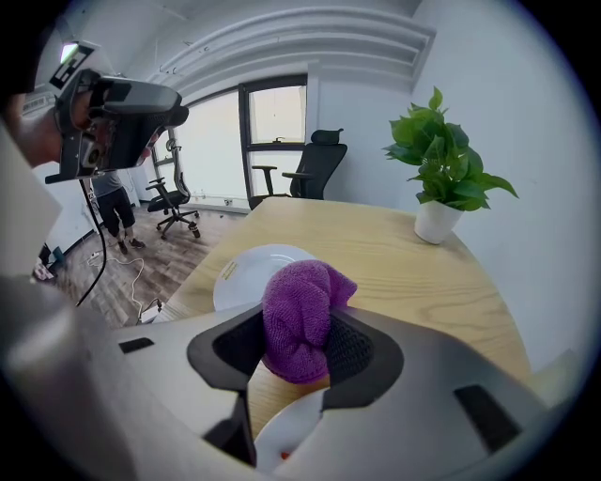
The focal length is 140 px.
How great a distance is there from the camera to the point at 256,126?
5.315 ft

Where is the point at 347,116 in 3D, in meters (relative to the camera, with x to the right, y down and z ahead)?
(0.502, -1.200, 1.140)

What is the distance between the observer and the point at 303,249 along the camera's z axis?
256mm

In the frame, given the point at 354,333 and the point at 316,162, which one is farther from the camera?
the point at 316,162

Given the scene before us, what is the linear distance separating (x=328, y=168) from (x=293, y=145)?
2.789ft

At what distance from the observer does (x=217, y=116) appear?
157.2 cm

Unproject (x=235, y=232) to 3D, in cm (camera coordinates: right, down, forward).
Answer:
(-14.2, -0.8, 30.4)

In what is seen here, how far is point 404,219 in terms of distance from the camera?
0.354 meters

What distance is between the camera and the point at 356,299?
17.3 centimetres

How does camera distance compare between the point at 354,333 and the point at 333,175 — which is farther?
the point at 333,175

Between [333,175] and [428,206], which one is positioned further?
[333,175]

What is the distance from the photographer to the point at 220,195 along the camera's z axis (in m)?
2.295

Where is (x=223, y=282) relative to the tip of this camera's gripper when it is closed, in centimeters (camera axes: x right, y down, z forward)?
(-9.9, 1.3, 7.7)

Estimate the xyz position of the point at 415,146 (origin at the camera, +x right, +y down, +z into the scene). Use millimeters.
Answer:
(220, -168, 194)

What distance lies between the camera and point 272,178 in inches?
77.01

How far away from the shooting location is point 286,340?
0.246ft

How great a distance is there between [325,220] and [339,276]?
10.20 inches

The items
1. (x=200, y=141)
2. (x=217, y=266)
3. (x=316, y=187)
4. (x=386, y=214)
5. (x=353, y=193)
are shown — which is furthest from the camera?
(x=200, y=141)

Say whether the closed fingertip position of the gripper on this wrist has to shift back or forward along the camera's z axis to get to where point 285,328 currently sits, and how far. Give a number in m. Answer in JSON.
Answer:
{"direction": "back", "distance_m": 0.031}

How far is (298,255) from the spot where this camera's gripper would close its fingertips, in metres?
0.125

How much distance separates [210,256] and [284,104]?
2.036 m

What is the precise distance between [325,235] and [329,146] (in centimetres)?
118.7

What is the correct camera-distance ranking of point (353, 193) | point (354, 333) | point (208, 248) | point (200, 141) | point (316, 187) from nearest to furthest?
point (354, 333)
point (316, 187)
point (208, 248)
point (353, 193)
point (200, 141)

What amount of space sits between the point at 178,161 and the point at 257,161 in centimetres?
107.9

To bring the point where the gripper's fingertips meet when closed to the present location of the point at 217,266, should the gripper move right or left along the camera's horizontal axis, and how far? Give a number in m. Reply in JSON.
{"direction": "left", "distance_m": 0.130}

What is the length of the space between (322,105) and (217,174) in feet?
6.178

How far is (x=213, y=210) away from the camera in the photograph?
6.766 feet
